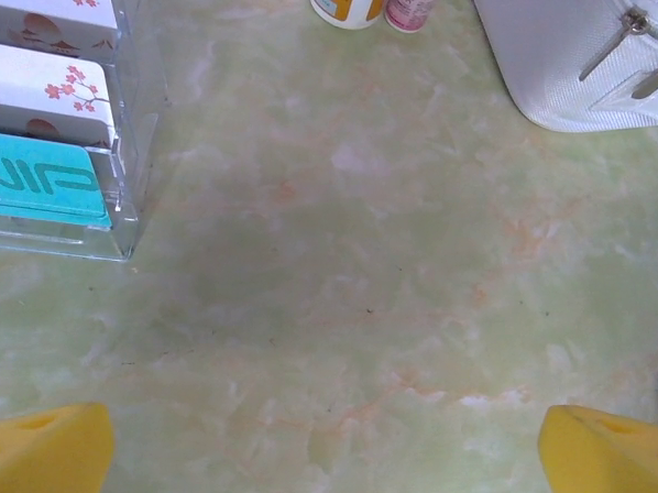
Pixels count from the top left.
### Would pushing the teal card @ [20, 176] toward the gripper mean moving it leftward in the camera's view?
no

### If the teal card @ [20, 176] switched sides relative to the gripper, would it end up on the camera's right?
yes

